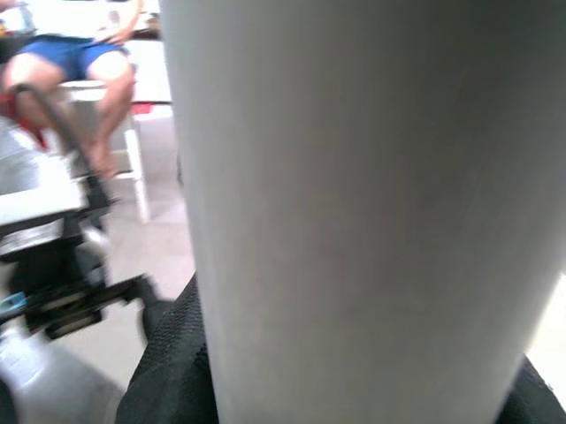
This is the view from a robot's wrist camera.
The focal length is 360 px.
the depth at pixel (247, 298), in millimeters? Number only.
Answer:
55
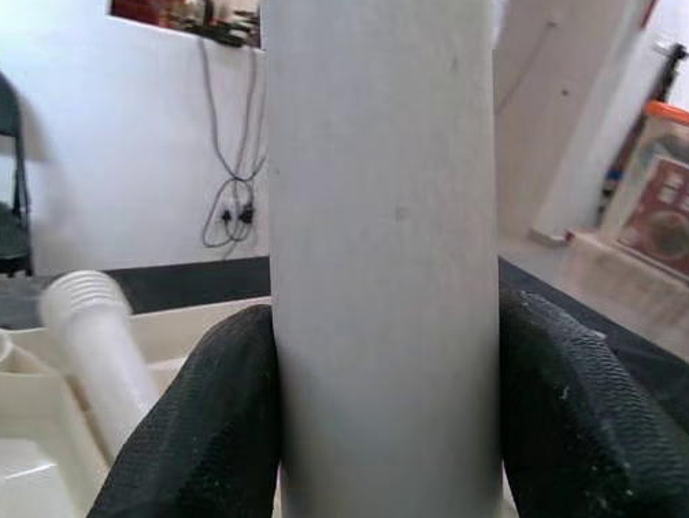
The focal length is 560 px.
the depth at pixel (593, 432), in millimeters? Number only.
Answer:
61
